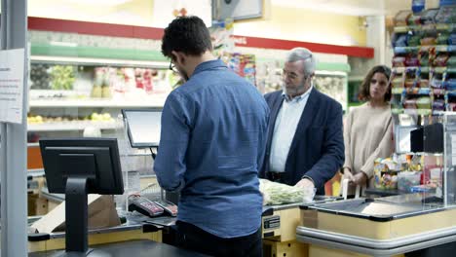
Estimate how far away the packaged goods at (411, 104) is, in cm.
519.1
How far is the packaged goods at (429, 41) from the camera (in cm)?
509.8
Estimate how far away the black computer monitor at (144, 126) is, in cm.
327.3
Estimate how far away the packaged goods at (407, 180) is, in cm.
475.4
